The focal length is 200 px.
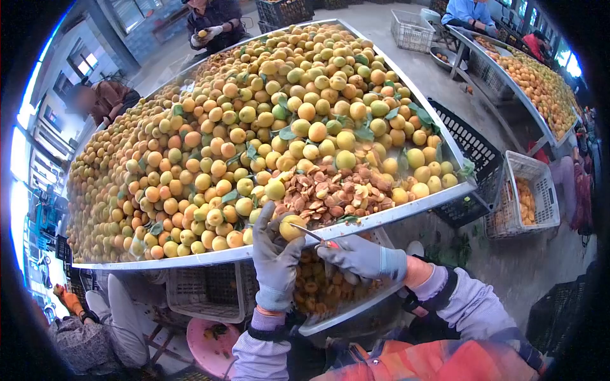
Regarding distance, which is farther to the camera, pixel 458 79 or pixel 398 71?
pixel 458 79

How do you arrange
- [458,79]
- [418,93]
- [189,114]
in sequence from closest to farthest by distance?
[418,93] → [189,114] → [458,79]

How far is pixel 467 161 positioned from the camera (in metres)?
0.37

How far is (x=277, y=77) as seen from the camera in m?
0.54

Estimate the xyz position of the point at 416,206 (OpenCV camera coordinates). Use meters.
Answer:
(0.218, 0.031, 0.350)

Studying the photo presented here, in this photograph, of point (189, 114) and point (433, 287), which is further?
point (189, 114)

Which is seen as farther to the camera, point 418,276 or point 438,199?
point 438,199

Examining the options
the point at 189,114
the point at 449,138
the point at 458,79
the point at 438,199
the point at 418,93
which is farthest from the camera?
the point at 458,79

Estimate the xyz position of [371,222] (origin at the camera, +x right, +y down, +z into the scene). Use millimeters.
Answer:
(119, 60, 352)

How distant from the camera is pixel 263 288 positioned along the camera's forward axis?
264 millimetres

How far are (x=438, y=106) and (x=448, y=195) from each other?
0.60 m

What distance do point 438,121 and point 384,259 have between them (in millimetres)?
415

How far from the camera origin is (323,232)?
1.178ft

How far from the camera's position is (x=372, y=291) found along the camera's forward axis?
547 mm

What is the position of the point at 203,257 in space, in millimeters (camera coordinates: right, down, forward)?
(-239, 152, 381)

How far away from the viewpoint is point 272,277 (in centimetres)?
25.8

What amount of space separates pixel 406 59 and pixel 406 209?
177.3 cm

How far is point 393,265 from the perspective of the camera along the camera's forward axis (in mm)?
245

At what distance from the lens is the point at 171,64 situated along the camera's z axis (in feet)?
4.59

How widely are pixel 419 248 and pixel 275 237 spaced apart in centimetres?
68.8

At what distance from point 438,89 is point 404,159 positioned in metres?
1.42

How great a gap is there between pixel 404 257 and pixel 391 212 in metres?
0.12

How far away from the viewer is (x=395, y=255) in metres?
0.25
